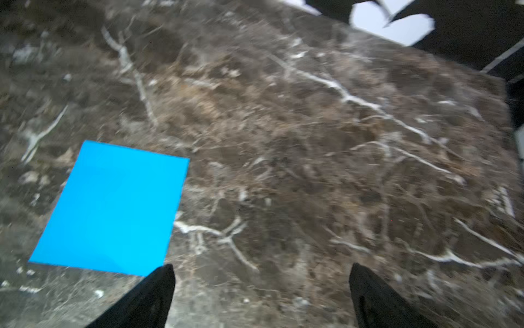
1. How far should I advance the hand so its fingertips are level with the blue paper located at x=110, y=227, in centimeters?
8.1 cm forward.
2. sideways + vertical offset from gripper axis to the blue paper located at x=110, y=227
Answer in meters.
Move 0.157 m left and 0.048 m down.
